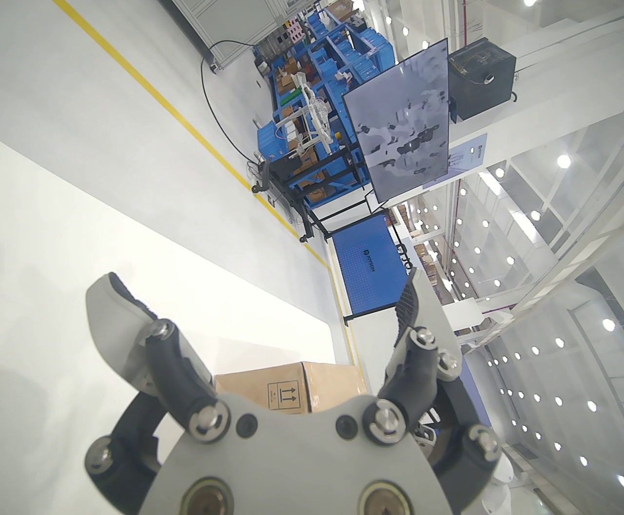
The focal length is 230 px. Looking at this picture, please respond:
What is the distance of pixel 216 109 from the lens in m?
2.182

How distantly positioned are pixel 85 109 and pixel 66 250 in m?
1.262

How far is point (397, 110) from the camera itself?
6.225 feet

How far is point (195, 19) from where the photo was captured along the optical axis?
2028 millimetres

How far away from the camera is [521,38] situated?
2744 millimetres

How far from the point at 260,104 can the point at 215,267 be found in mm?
3962

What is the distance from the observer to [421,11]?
394.0 cm

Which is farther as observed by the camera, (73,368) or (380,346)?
(380,346)

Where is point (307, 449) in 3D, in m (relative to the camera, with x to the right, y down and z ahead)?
(0.002, 0.045, 0.054)

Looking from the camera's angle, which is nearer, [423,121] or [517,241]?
[423,121]

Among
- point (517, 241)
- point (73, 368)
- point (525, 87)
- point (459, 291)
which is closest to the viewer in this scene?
point (73, 368)

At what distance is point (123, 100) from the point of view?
4.033 ft

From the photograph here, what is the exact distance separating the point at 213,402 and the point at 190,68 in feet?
9.268

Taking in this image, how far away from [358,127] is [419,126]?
1.831 ft

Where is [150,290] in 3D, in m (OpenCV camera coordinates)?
(-0.209, 0.041, 0.326)

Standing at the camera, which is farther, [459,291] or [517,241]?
[459,291]

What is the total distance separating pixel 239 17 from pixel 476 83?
2694 mm

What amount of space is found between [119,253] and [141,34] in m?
2.242

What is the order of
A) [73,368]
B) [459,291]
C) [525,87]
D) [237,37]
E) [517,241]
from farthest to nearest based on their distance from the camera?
1. [459,291]
2. [517,241]
3. [525,87]
4. [237,37]
5. [73,368]

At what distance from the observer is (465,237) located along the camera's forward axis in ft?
18.753

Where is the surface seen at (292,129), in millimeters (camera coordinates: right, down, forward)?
(-74, -1795, 3146)

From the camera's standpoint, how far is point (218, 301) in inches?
17.34

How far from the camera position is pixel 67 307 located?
0.760 feet
